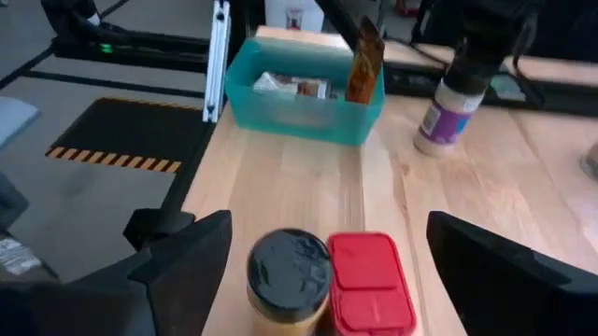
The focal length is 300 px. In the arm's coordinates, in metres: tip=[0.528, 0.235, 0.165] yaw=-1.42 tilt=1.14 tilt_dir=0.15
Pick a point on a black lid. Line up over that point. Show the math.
Black lid: pixel (290, 267)
Going straight down, the gripper lands at: (322, 285)
Offset right in the image ≈ -0.016 m
Offset up in the image ≈ 0.008 m
Image right, in the arm's axes = (cos(yaw), sin(yaw)) = (cos(-1.42), sin(-1.42)) = (0.150, -0.989)
Image up, in the arm's axes = (-sin(yaw), cos(yaw)) = (0.989, 0.150)
Move = offset right * image right + offset up * image up = -0.016 * (0.150, -0.989) + 0.008 * (0.989, 0.150) = (0.006, 0.017) m
Goal = tip + move = (0.528, 0.235) + (0.006, 0.017) = (0.534, 0.252) m
Distance to move = sqrt(0.006^2 + 0.017^2) = 0.018 m
Lined up to begin with (within 0.02 m)? 0.018 < 0.02, so yes
